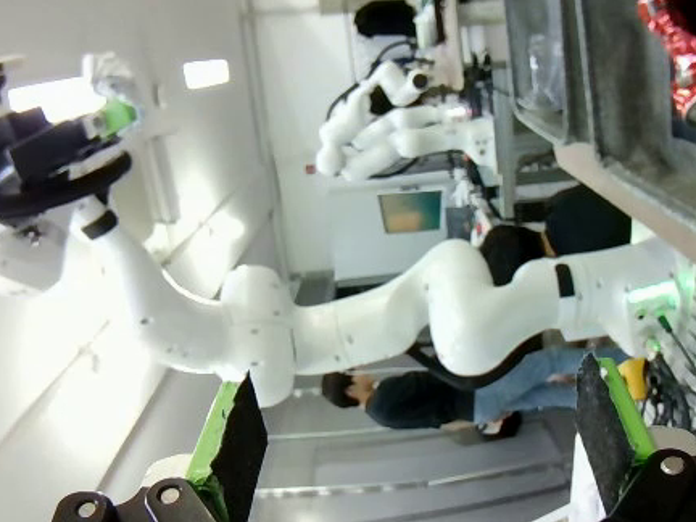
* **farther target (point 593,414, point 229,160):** point 229,160
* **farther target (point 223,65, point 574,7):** point 223,65
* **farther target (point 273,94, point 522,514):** point 273,94
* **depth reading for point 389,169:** 2.40 m
